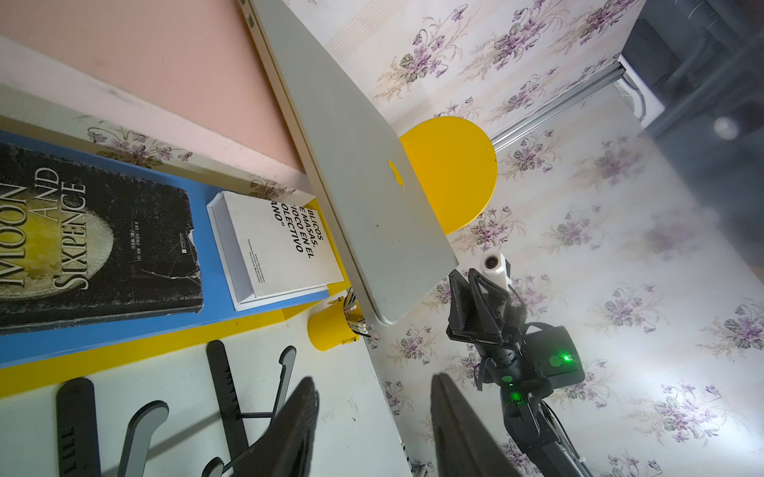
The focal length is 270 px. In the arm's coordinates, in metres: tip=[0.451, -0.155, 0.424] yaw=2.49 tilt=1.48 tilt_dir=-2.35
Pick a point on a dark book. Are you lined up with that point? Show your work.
Dark book: pixel (99, 259)
Going straight down, the gripper lands at: (356, 394)
Error right in the image ≈ -0.091 m
Error up in the image ≈ 0.144 m
Image right, in the arm's axes = (cos(yaw), sin(yaw)) = (cos(2.49), sin(2.49)) = (-0.795, 0.606)
Image up, in the arm's axes = (-sin(yaw), cos(yaw)) = (-0.606, -0.795)
Move = error right * image right + error up * image up = -0.091 * (-0.795, 0.606) + 0.144 * (-0.606, -0.795) = (-0.015, -0.170) m
Goal = tip + move = (0.451, -0.155) + (-0.015, -0.170) = (0.436, -0.325) m
Distance to move = sqrt((-0.015)^2 + (-0.170)^2) = 0.171 m
Lined up (within 0.02 m)? 0.171 >= 0.02, so no
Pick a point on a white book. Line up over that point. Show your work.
White book: pixel (274, 247)
Going straight down, the gripper lands at: (356, 394)
Error right in the image ≈ 0.045 m, after correcting for the viewing angle (in raw pixels, the point is left of the landing spot)
Error up in the image ≈ 0.284 m
Image right, in the arm's axes = (cos(yaw), sin(yaw)) = (cos(2.49), sin(2.49)) = (-0.795, 0.606)
Image up, in the arm's axes = (-sin(yaw), cos(yaw)) = (-0.606, -0.795)
Move = error right * image right + error up * image up = 0.045 * (-0.795, 0.606) + 0.284 * (-0.606, -0.795) = (-0.208, -0.199) m
Goal = tip + move = (0.451, -0.155) + (-0.208, -0.199) = (0.243, -0.354) m
Distance to move = sqrt((-0.208)^2 + (-0.199)^2) = 0.288 m
Lined up to begin with (within 0.02 m)? 0.288 >= 0.02, so no
